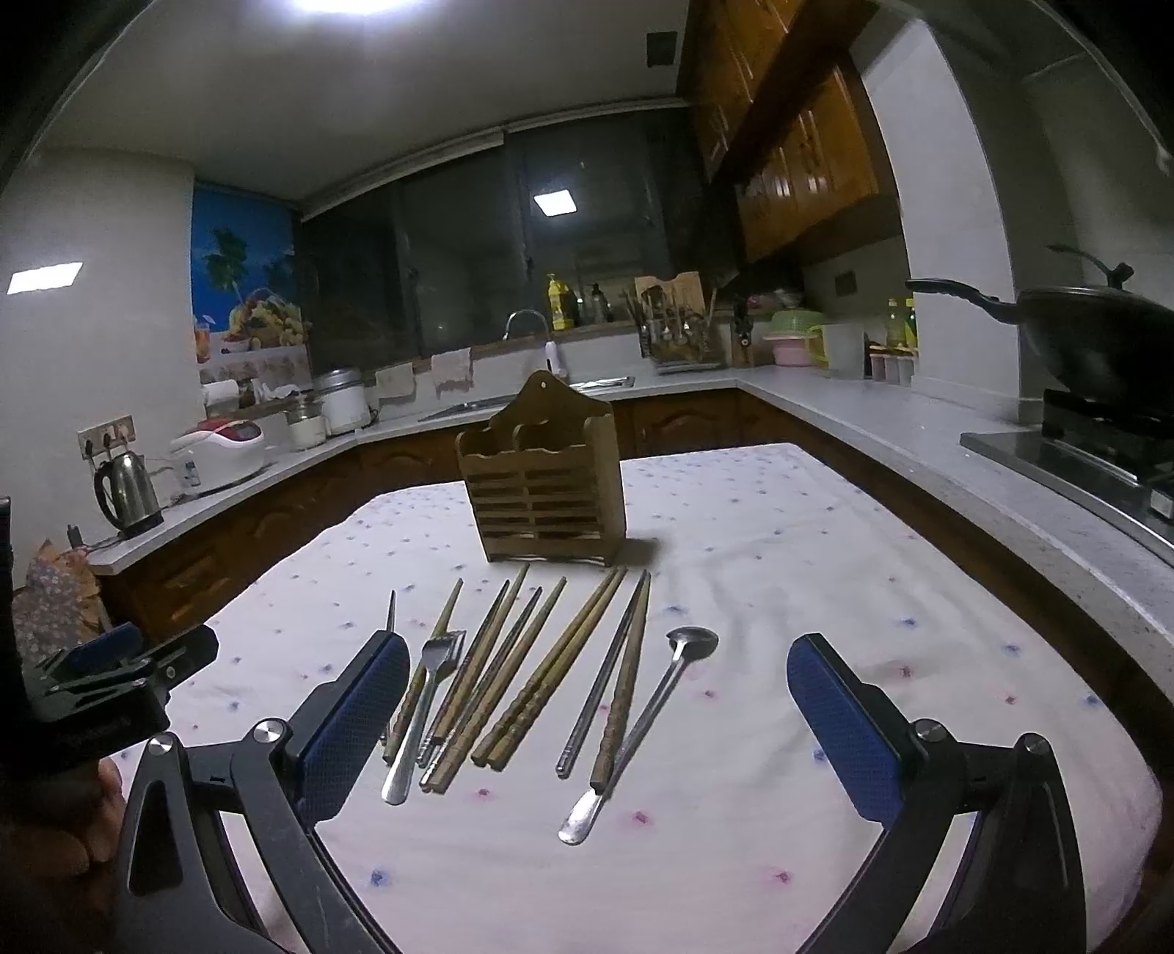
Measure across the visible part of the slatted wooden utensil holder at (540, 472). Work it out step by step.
True span ≈ 18.6 cm
Edge pixels: (529, 377), (549, 558)
Span in pixels = sqrt((549 - 529)^2 + (558 - 377)^2) = 182 px
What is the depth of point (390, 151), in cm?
163.3
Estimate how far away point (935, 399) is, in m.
0.703
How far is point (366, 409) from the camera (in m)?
1.884
